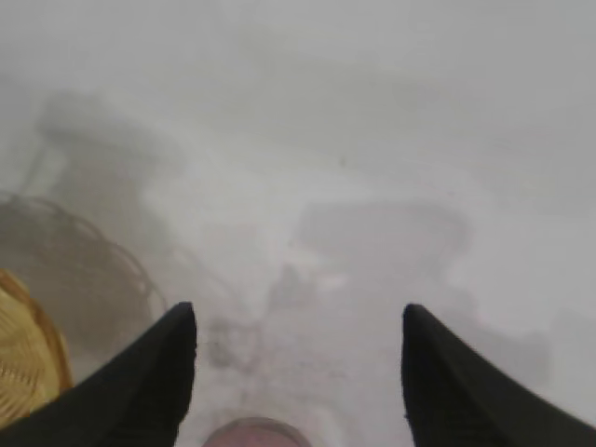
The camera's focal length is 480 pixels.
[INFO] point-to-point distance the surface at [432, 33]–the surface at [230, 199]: 13.7 cm
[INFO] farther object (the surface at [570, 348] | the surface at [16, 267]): the surface at [16, 267]
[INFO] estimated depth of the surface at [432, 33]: 25.1 cm
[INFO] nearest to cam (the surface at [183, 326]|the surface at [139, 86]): the surface at [183, 326]
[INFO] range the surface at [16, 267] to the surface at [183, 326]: 21.0 cm
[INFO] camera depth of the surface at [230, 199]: 25.5 cm
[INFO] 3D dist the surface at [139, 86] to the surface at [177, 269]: 10.9 cm
